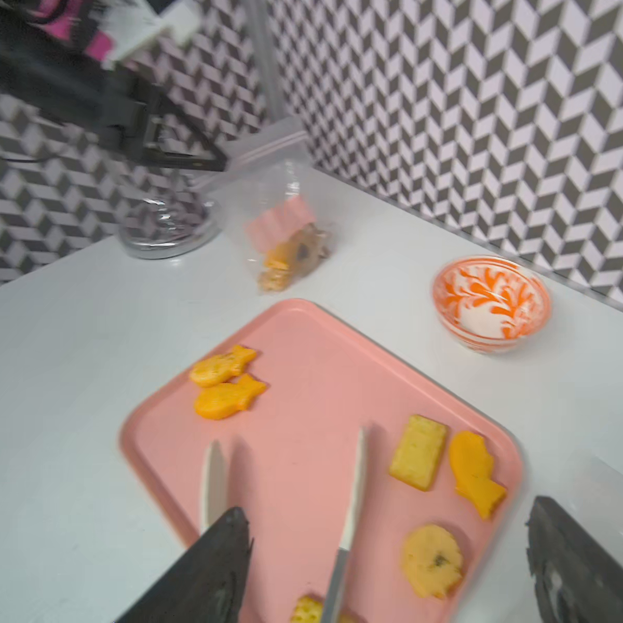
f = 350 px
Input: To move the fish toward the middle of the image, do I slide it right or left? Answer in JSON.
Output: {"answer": "left"}
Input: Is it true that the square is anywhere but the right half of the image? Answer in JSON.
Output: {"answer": "no"}
